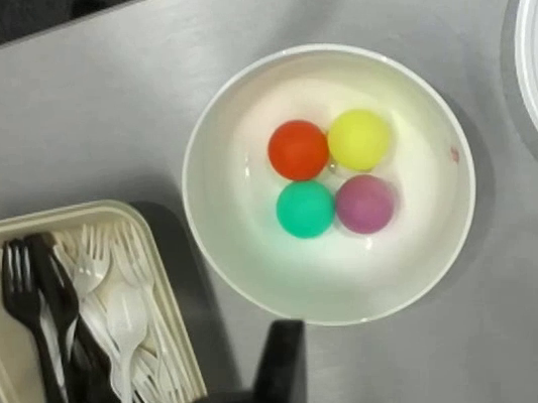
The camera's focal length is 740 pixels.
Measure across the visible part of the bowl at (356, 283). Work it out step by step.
True size ≈ 17.7 cm
Opposite edges: (202, 113), (458, 257)
Size in the image = √((458 − 202)² + (257 − 113)²) = 294 px
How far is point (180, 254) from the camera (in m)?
0.546
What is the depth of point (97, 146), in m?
0.519
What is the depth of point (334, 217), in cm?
51.0
